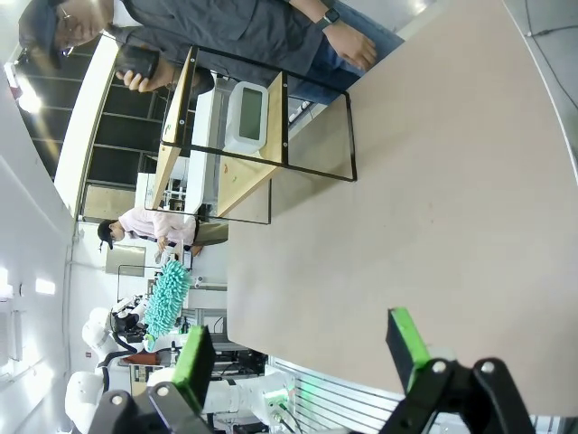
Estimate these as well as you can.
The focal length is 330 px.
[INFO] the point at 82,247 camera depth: 493 centimetres
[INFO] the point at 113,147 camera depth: 531 centimetres
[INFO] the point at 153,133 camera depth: 570 centimetres
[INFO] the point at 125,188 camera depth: 551 centimetres
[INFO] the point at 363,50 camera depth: 64 centimetres
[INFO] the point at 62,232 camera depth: 423 centimetres
